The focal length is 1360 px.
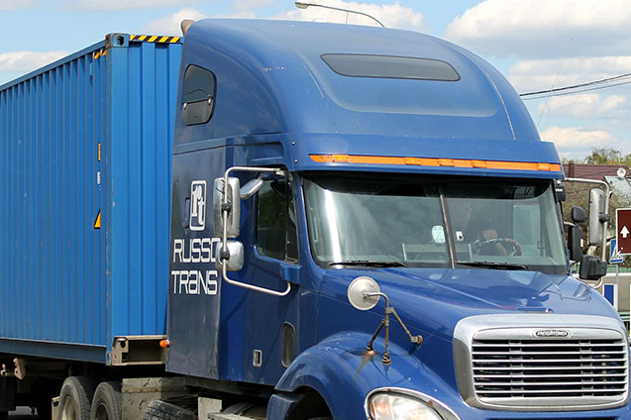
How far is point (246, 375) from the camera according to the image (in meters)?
9.76

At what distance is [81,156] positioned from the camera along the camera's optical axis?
12.3 metres

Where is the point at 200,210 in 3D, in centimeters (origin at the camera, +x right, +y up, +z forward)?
(-89, 0, 1063)

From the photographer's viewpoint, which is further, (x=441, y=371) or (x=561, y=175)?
(x=561, y=175)

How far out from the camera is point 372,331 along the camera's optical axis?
8.28m

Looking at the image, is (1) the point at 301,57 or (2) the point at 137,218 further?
(2) the point at 137,218

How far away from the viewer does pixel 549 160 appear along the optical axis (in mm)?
9530

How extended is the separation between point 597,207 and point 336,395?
259 cm

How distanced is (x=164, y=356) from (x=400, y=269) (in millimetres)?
3440

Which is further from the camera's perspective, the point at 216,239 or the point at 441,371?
the point at 216,239

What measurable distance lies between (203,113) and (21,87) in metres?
3.98

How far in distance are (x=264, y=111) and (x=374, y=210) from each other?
120 cm

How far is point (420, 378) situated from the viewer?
25.8 feet

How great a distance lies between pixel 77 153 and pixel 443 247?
466 cm

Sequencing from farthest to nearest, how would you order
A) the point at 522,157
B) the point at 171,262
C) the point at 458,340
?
the point at 171,262, the point at 522,157, the point at 458,340

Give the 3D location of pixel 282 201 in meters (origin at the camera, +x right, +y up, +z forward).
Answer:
(-0.22, 0.06, 9.24)

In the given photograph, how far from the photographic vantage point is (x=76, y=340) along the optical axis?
1238cm

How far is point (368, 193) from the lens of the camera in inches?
355

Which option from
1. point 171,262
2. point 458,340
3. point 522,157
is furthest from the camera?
point 171,262

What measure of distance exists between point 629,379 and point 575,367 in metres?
0.45

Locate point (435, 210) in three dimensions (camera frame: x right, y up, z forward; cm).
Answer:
(80, 0, 907)

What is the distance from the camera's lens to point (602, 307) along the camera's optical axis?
8.41 metres

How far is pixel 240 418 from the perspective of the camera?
956cm
